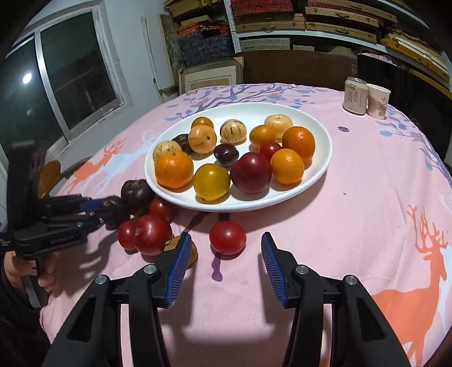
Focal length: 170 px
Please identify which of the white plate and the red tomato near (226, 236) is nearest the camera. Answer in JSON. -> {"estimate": "red tomato"}
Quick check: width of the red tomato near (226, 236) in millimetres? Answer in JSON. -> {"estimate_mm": 30}
